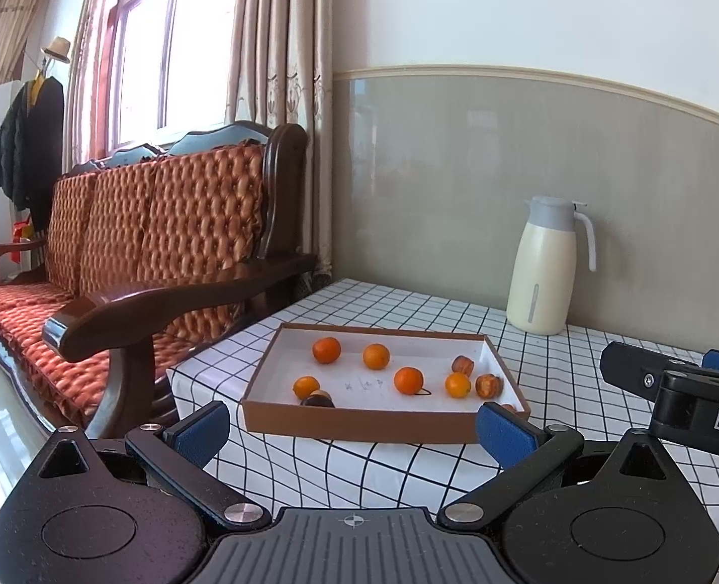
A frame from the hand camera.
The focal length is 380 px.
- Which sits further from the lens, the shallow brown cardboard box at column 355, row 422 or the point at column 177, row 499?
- The shallow brown cardboard box at column 355, row 422.
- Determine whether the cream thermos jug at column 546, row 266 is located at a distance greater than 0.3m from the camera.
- Yes.
